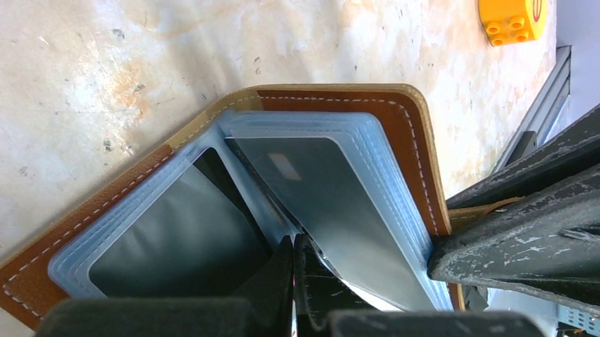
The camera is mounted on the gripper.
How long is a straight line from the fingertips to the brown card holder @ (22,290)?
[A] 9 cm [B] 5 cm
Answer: [A]
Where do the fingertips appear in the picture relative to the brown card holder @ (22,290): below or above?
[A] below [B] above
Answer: [B]
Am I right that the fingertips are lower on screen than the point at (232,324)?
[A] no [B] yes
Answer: [A]
